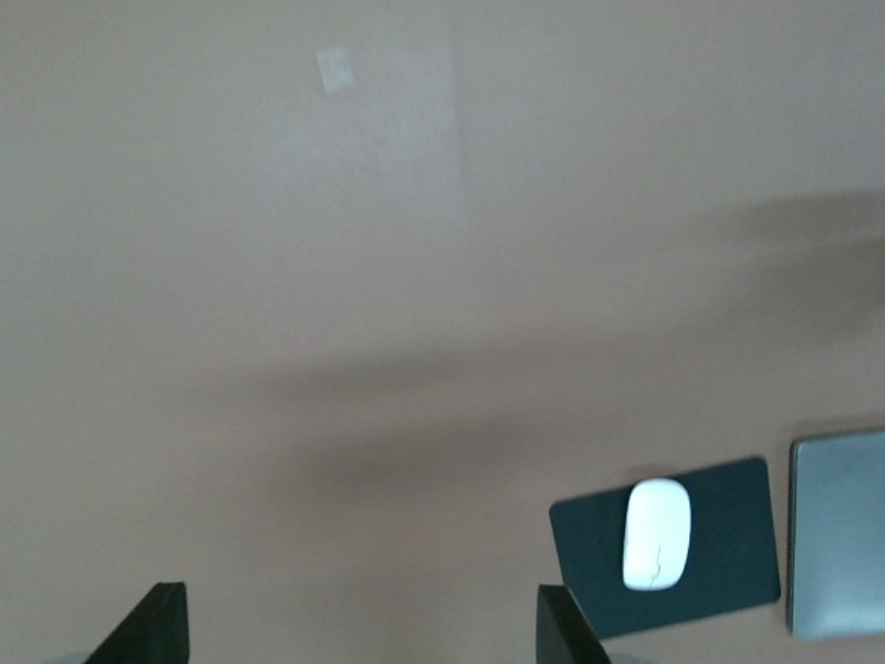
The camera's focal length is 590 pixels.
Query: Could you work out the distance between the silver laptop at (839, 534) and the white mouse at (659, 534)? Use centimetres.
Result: 17.7
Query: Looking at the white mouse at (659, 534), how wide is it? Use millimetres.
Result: 61
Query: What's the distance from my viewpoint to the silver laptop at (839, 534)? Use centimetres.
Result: 55.7
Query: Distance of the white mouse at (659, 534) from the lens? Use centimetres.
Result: 54.7
